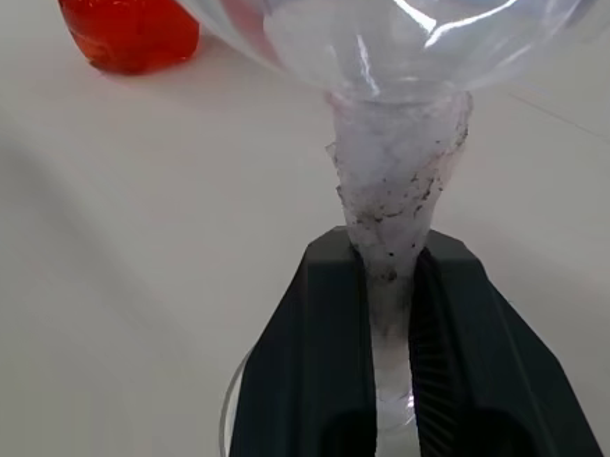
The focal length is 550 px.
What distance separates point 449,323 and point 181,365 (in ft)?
0.318

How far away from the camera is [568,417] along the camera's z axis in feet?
0.201

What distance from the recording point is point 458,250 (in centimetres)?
8.2

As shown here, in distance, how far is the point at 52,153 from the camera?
0.741 ft

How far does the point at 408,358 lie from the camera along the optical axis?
9.3cm

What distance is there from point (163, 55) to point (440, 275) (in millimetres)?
235

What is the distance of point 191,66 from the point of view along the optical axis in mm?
282

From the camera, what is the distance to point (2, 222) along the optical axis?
7.72 inches

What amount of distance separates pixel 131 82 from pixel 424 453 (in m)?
0.242

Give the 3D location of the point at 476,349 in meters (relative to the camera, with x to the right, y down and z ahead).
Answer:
(0.020, 0.014, 0.065)

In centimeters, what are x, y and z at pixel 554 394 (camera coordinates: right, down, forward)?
(2.8, 1.9, 6.3)

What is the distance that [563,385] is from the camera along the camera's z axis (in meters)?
0.064

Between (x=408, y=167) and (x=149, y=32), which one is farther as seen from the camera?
(x=149, y=32)

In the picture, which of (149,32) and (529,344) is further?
(149,32)

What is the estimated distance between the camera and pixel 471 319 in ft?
0.226

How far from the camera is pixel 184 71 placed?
0.278m

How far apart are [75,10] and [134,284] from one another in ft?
0.515

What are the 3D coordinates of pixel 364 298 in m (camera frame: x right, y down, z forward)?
(0.008, 0.009, 0.073)

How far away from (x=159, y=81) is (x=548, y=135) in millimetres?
183
